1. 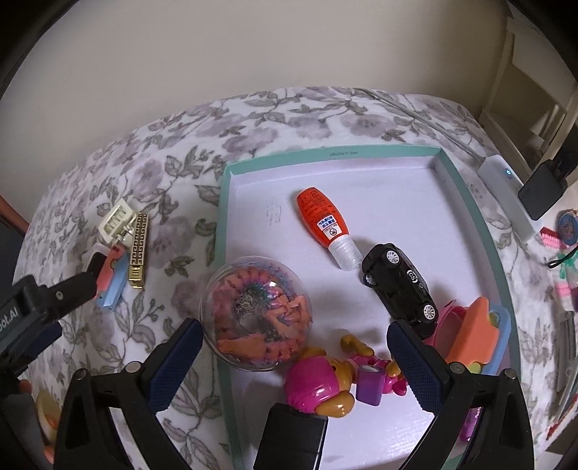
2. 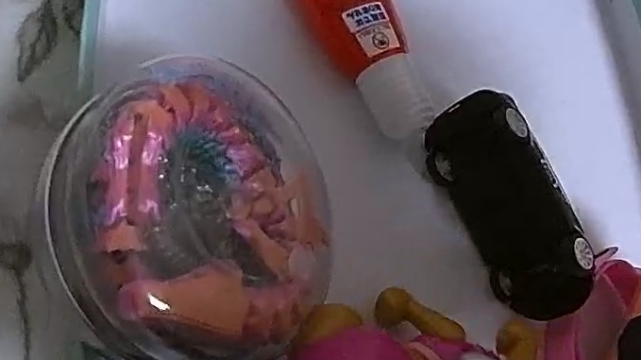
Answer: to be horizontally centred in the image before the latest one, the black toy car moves left.
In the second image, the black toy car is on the right.
